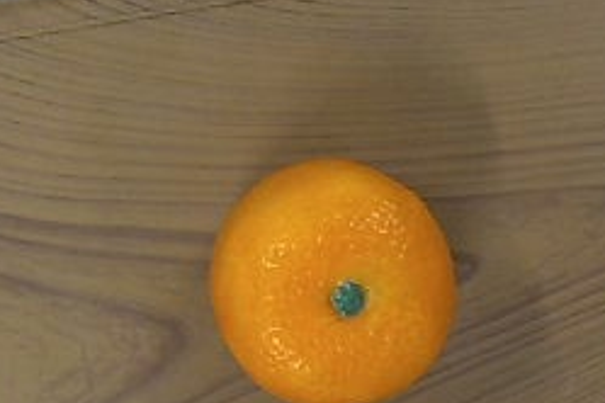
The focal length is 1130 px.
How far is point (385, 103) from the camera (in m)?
0.36
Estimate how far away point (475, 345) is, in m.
0.36
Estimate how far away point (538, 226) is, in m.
0.36
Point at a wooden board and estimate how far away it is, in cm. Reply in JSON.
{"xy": [589, 81], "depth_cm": 36.0}
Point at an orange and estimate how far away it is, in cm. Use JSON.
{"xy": [329, 275], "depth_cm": 30.4}
